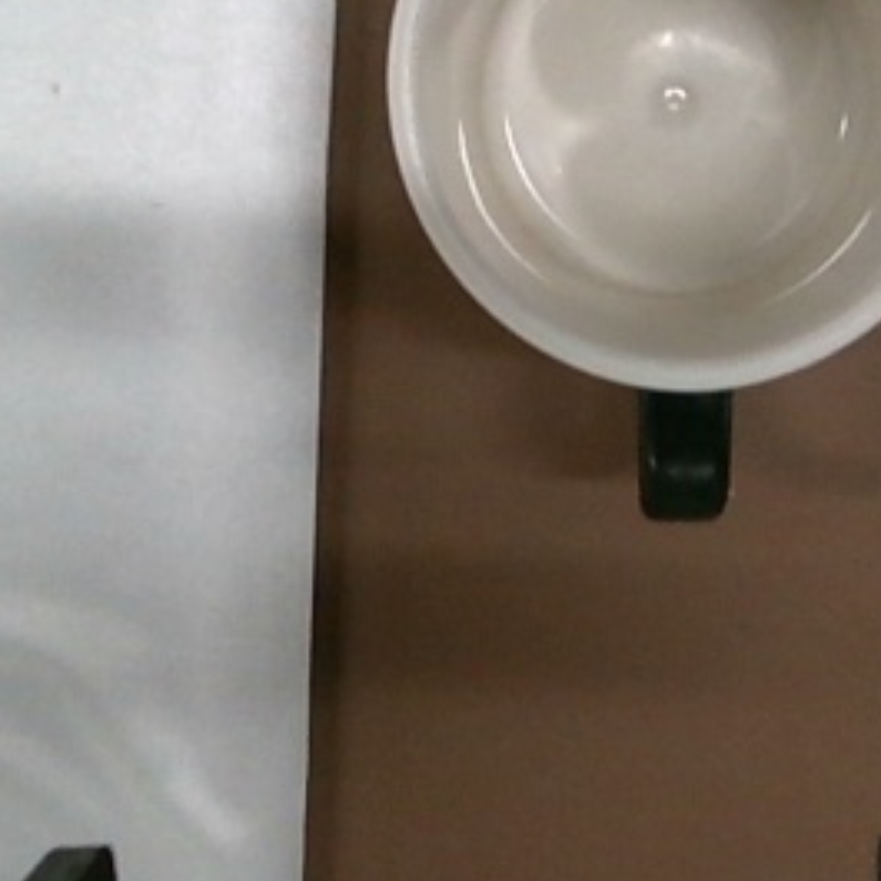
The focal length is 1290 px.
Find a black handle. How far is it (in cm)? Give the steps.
Location: (686, 427)
Edges: (639, 457), (729, 457)
Span in pixels = 729 - 639 = 90 px
True span ≈ 1.7 cm
Distance = focal length · true span / span in pixels = 1290 · 1.7 / 90 = 24.4 cm
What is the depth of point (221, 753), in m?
0.31
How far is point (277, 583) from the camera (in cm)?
30.5
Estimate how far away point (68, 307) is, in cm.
29.5
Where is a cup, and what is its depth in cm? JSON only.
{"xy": [693, 54], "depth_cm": 28.0}
